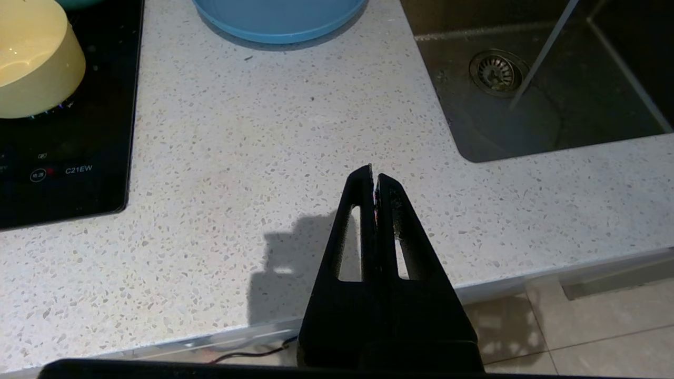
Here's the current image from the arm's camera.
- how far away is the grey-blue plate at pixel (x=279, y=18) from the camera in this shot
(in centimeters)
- 36.2cm
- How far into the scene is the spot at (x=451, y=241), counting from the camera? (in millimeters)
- 266mm
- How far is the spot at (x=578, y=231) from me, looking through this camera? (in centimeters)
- 27.5cm
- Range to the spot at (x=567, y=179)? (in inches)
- 11.6in
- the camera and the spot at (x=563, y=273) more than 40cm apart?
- no
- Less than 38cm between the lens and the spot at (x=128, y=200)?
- yes
